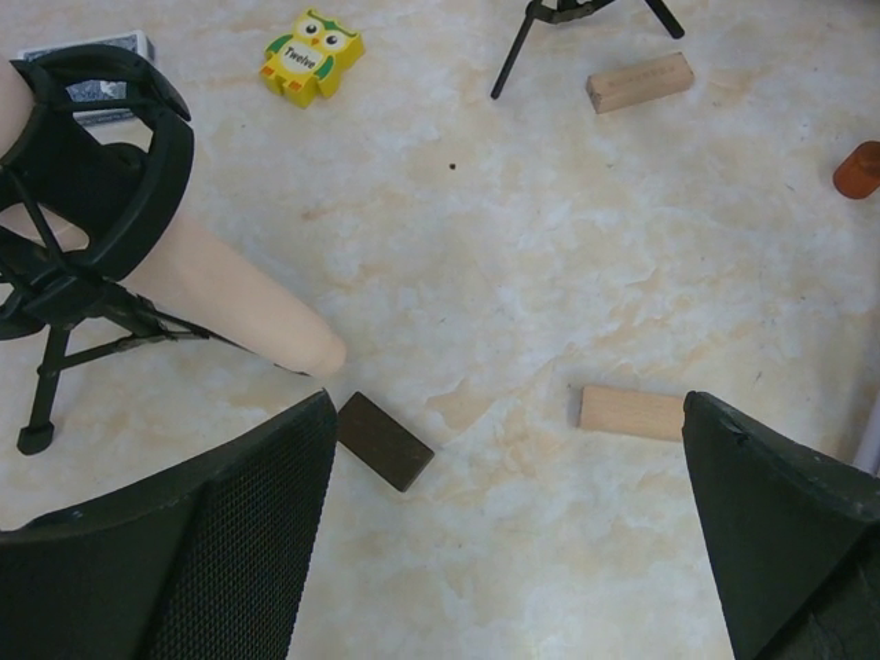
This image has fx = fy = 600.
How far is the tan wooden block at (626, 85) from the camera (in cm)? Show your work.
Actual size ~ 7.8 cm
Opposite edges: (590, 96), (690, 68)
Size in pixels = sqrt((690 - 590)**2 + (96 - 68)**2) = 104 px
Depth = focal length * actual size / size in pixels = 600 * 7.8 / 104 = 45.0 cm
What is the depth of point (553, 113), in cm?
43.8
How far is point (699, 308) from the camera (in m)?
0.391
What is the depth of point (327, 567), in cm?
33.8
